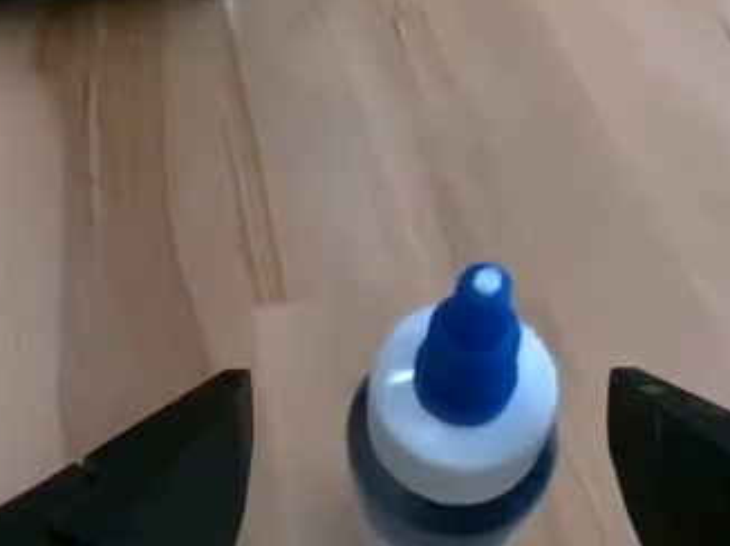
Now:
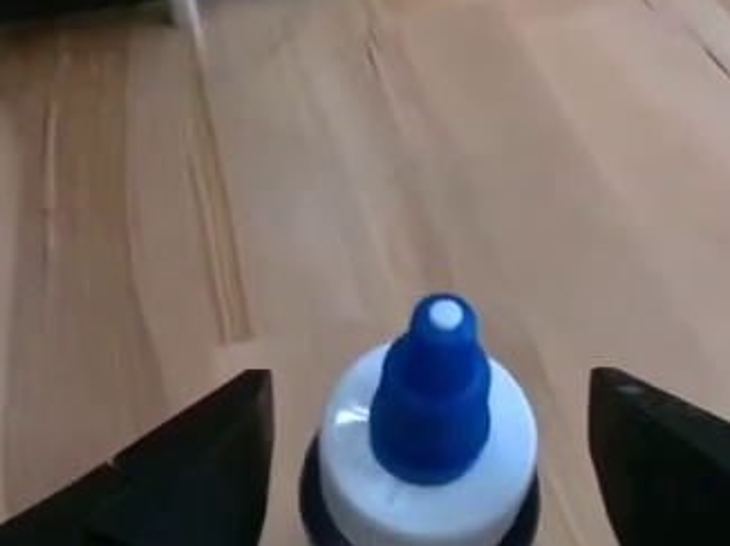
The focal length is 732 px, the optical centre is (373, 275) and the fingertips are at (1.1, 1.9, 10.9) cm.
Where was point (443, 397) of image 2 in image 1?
[480, 351]
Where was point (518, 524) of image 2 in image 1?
[537, 465]
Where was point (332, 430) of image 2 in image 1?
[381, 375]
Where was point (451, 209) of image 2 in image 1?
[474, 179]
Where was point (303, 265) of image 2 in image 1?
[334, 231]
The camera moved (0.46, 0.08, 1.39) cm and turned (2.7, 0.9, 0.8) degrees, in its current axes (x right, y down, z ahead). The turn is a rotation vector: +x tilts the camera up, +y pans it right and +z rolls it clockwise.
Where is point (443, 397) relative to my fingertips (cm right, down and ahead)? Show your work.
In image 1: (480, 351)
Lens distortion: small
Without the rotation = (480, 351) rotated by (-2.7, -0.9, -0.8) degrees = (470, 384)
Parallax in x = 470 - 443 = 27 px
Pixels from centre = 470 - 373 = 97 px
Depth = (focal length · move right - pixels from centre · move ahead) / parallax = (732 · 0.46 - 97 · 1.39) / 27 = (336.72 - 134.83) / 27 = 201.89 / 27 = 7.5 cm
Right of the camera = (x - centre x) · depth / focal length = (443 - 373) · 7.5 / 732 = 0.7 cm
Down from the camera = (y - centre y) · depth / focal length = (397 - 275) · 7.5 / 732 = 1.2 cm
Offset = (right, down, depth) - fingertips = (0.7, 1.2, 7.5) - (1.1, 1.9, 10.9) = (-0.4, -0.7, -3.4) cm
Between the fingers? maybe
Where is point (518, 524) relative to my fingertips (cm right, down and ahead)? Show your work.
In image 1: (537, 465)
Lens distortion: small
Without the rotation = (537, 465) rotated by (-2.7, -0.9, -0.8) degrees = (530, 499)
Parallax in y = 499 - 524 = -25 px
Pixels from centre = 499 - 275 = 224 px
Depth = (focal length · move down - pixels from centre · move ahead) / parallax = (732 · 0.08 - 224 · 1.39) / (-25) = (58.56 - 311.36) / (-25) = -252.8 / (-25) = 10.1 cm
Right of the camera = (x - centre x) · depth / focal length = (518 - 373) · 10.1 / 732 = 2.0 cm
Down from the camera = (y - centre y) · depth / focal length = (524 - 275) · 10.1 / 732 = 3.4 cm
Offset = (right, down, depth) - fingertips = (2.0, 3.4, 10.1) - (1.1, 1.9, 10.9) = (0.9, 1.5, -0.8) cm
Between the fingers? maybe
